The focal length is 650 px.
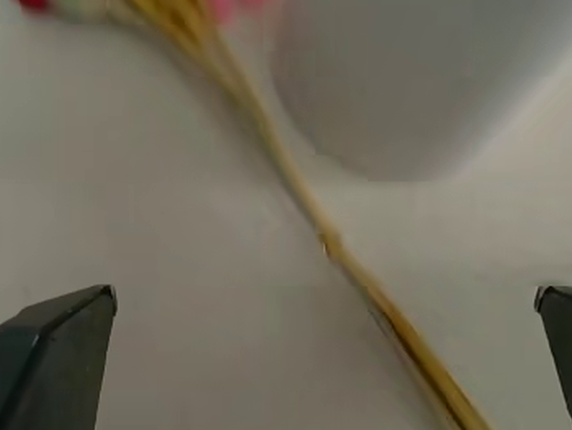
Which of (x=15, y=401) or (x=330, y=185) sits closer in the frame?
(x=15, y=401)

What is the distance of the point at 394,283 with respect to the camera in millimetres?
188

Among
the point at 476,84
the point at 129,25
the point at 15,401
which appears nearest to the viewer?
the point at 15,401

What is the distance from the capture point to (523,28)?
150 millimetres

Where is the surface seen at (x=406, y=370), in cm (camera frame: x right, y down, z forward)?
(3.3, 4.3, 17.7)

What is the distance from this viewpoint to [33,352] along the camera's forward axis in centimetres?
7.0

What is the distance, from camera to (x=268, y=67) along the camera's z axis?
8.37 inches

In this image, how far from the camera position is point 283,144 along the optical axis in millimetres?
204

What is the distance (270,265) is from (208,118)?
0.181 feet

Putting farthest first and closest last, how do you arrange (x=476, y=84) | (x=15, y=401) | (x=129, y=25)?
1. (x=129, y=25)
2. (x=476, y=84)
3. (x=15, y=401)

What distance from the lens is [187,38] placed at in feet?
0.690

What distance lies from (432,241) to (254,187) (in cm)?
5.6

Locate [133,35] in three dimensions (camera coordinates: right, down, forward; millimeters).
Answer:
(-52, -61, 222)

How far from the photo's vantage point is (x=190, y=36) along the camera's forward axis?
210 mm

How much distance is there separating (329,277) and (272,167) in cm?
4.0

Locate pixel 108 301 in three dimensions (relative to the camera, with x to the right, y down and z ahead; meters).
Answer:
(-0.028, 0.014, 0.101)

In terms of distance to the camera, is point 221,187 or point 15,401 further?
point 221,187

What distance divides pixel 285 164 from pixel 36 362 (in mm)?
139

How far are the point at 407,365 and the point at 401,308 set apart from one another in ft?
0.055

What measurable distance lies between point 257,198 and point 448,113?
2.37 inches

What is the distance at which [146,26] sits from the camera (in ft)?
0.722

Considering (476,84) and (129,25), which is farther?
(129,25)

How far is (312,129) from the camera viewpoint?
19.7 centimetres
